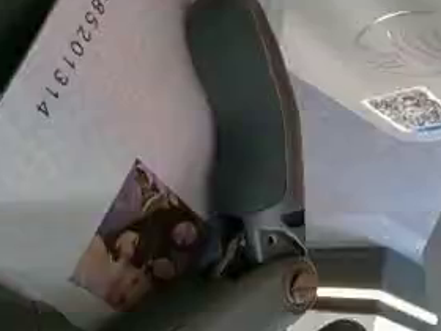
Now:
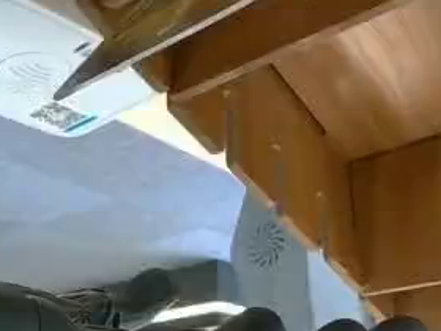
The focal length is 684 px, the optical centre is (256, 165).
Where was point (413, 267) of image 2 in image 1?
out of view
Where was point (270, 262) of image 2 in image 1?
out of view
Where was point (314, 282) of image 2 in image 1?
out of view
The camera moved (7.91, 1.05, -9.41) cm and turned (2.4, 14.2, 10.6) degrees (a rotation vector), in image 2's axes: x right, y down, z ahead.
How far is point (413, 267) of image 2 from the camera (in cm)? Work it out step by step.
Same point in image 1: out of view, so can't triangulate
Estimated depth ≈ 22.5 cm
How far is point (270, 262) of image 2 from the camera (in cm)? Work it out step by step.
Same point in image 1: out of view, so can't triangulate
Estimated depth ≈ 142.3 cm
